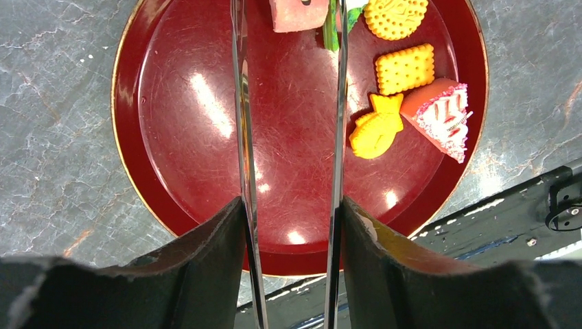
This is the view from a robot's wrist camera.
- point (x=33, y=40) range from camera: 21 cm
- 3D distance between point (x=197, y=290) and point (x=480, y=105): 26 cm
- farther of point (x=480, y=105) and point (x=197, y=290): point (x=480, y=105)
